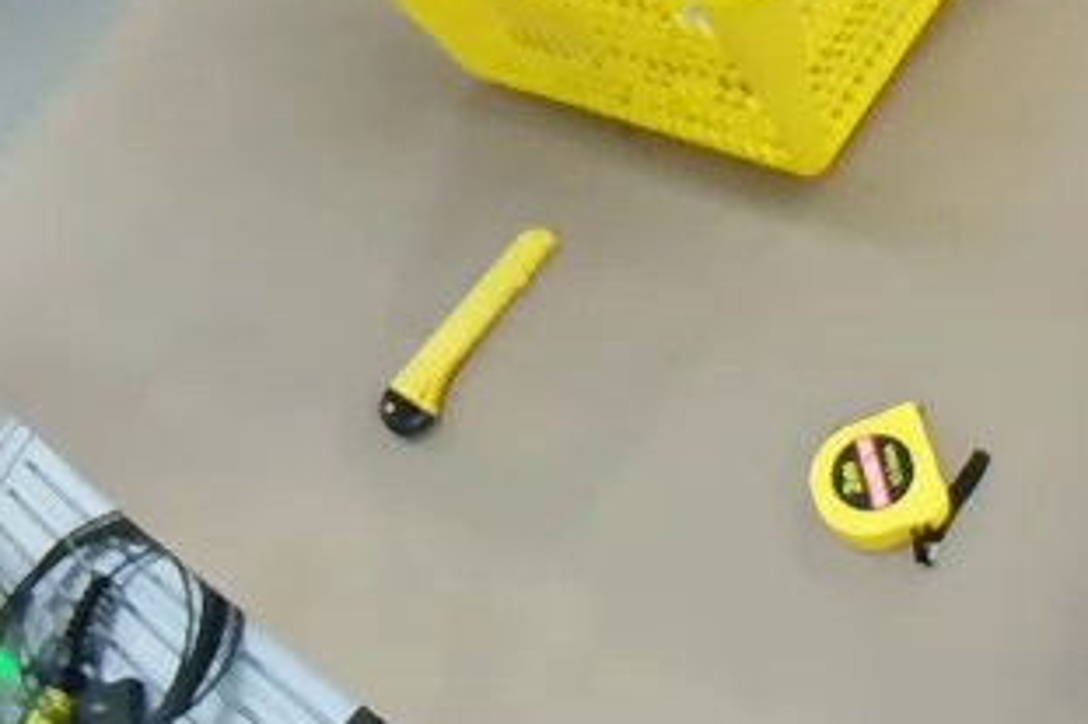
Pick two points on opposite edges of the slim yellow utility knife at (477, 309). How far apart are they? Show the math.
Physical span ≈ 14.1 cm
Edge pixels: (393, 432), (530, 233)
Span in the image = √((530 - 393)² + (432 - 233)²) = 242 px
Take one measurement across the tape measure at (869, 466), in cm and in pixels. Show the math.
Physical span ≈ 7.1 cm
Edge pixels: (823, 440), (954, 514)
Span in the image = √((954 - 823)² + (514 - 440)²) = 150 px
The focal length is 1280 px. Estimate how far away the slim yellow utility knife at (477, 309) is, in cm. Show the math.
Distance from the camera = focal length · physical span / span in the image = 1280 · 14.1 / 242 = 74.6 cm
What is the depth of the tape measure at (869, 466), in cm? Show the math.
Distance from the camera = focal length · physical span / span in the image = 1280 · 7.1 / 150 = 60.6 cm
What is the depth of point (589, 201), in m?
0.777
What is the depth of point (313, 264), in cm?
85.5
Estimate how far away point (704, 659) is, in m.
0.609
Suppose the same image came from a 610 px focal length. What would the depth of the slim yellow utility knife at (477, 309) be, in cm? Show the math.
Distance from the camera = focal length · physical span / span in the image = 610 · 14.1 / 242 = 35.5 cm
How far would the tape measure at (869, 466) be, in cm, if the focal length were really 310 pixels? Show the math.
Distance from the camera = focal length · physical span / span in the image = 310 · 7.1 / 150 = 14.7 cm
